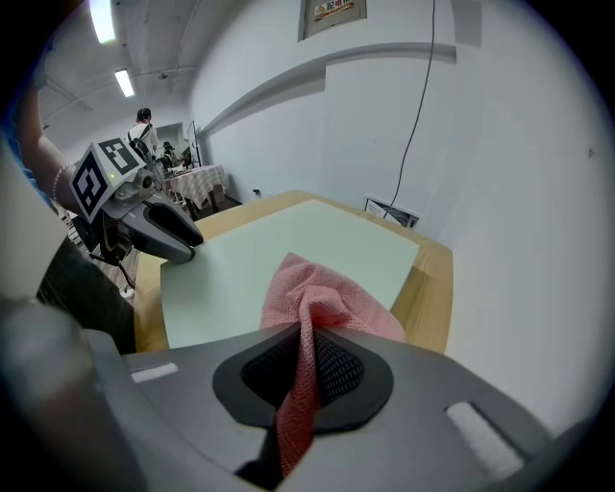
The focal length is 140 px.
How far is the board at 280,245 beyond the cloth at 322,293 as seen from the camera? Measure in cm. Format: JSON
{"value_cm": 7.7}
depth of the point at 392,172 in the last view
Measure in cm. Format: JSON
{"value_cm": 58.6}
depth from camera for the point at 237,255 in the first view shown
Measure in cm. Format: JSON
{"value_cm": 17.6}
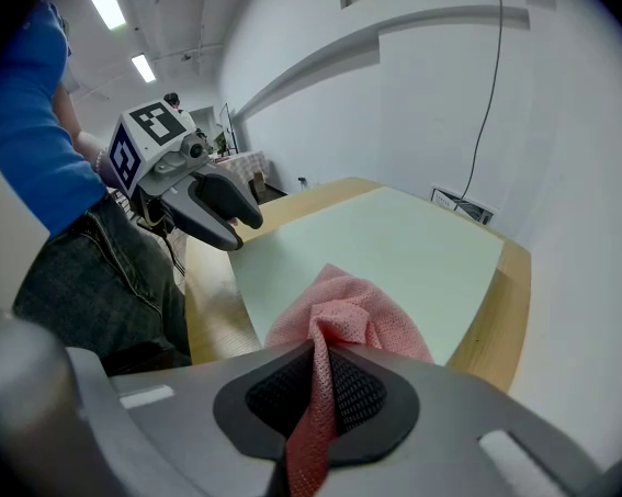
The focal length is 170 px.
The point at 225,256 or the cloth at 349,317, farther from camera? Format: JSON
{"value": "point at 225,256"}
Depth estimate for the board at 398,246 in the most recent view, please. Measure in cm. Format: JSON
{"value_cm": 17.6}
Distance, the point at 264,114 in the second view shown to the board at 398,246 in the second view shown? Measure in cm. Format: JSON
{"value_cm": 258.5}
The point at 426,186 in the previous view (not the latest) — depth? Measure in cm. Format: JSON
{"value_cm": 49.8}
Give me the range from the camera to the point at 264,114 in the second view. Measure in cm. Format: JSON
{"value_cm": 188.0}
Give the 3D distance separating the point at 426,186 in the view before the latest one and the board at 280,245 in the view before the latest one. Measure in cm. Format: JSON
{"value_cm": 68.9}
